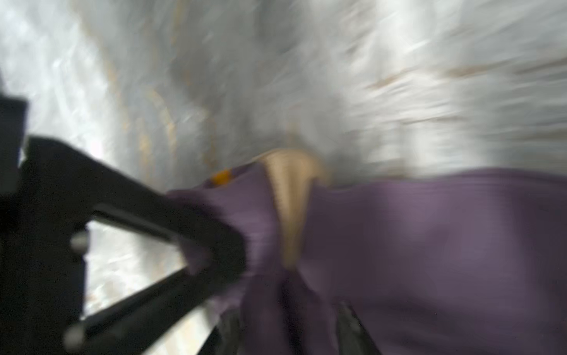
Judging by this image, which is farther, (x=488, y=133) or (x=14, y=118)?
(x=488, y=133)

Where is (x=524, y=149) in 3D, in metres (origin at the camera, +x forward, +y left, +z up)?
(0.108, -0.102, 0.011)

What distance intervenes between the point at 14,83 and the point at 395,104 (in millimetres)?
233

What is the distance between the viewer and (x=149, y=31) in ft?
0.481

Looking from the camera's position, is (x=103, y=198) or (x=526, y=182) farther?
(x=526, y=182)

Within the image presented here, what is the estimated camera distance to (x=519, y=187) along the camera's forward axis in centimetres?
10.6

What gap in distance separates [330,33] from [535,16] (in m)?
0.084

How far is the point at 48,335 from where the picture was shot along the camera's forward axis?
0.202ft

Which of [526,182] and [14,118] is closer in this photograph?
[14,118]

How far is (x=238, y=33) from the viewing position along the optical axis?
13.5 centimetres

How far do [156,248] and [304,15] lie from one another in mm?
142

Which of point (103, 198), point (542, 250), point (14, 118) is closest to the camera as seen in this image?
point (14, 118)

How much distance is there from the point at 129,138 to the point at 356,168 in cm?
12.8

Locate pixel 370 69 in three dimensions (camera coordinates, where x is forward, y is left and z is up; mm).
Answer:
(121, -41, 47)

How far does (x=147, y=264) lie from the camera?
154 mm

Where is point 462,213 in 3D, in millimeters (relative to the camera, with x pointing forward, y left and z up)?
(112, -78, -15)

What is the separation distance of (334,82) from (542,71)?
0.278 feet

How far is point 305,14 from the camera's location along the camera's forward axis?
126 millimetres

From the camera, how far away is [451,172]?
11.5 cm

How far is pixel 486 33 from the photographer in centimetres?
10.9

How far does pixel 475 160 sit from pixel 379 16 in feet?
0.244

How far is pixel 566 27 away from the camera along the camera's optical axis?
0.337 ft

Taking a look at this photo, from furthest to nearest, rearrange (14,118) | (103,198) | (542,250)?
1. (542,250)
2. (103,198)
3. (14,118)
